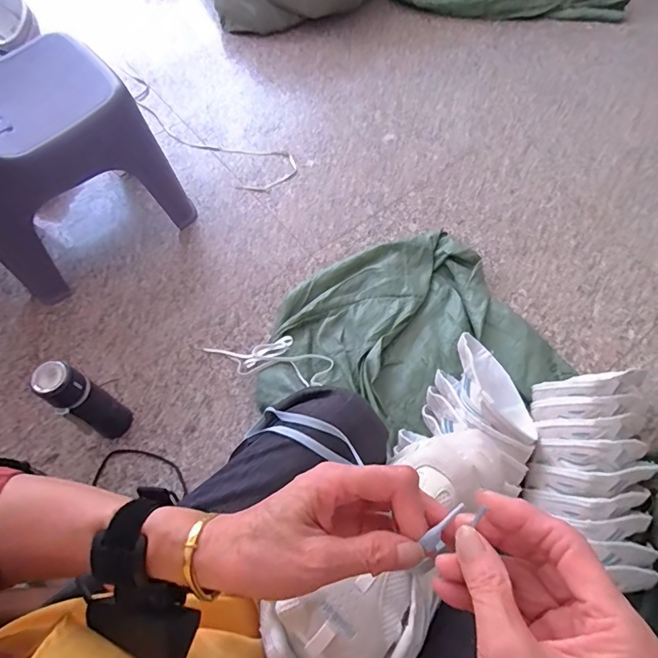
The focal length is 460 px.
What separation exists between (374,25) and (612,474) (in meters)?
1.470

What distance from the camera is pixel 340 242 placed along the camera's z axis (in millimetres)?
1100

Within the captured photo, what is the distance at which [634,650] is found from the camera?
0.620 feet

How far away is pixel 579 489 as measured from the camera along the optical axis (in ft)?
2.330

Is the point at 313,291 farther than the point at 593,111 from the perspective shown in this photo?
No

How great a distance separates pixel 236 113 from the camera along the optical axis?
4.222 feet

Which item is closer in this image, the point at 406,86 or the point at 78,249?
the point at 78,249

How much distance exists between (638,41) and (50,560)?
6.232 ft

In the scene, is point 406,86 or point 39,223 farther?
point 406,86

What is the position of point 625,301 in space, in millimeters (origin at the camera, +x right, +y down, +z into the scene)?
(646, -59, 1008)

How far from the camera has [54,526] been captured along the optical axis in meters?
0.282

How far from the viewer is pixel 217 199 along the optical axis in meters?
1.145

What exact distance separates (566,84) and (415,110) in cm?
46.2

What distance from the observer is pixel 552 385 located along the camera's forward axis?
807 mm

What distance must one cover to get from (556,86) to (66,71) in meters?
1.267

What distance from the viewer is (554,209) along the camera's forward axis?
113.5 cm

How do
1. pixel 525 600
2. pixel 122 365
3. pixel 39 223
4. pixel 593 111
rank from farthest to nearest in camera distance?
1. pixel 593 111
2. pixel 39 223
3. pixel 122 365
4. pixel 525 600

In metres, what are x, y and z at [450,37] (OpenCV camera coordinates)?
(0.388, -0.928, 1.473)

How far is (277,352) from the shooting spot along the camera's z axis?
92.7cm

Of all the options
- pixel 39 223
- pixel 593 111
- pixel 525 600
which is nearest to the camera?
pixel 525 600

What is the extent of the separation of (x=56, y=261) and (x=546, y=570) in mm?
1160

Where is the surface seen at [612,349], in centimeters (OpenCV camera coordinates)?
(58.9, 4.2, 95.9)

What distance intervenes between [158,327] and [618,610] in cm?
94.0
